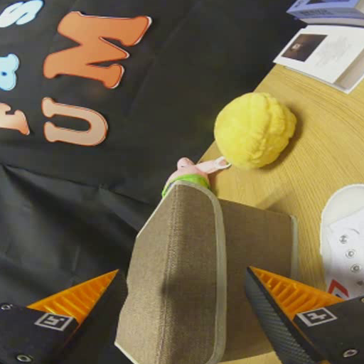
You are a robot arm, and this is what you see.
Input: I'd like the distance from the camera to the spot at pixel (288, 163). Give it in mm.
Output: 248
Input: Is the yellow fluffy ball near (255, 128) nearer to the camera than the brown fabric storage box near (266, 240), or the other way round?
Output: brown fabric storage box
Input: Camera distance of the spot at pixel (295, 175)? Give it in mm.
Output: 228
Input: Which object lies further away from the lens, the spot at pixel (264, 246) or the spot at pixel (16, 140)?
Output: spot at pixel (16, 140)
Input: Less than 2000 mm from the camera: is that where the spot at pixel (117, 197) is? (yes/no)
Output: yes
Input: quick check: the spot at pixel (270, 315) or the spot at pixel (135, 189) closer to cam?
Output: spot at pixel (270, 315)
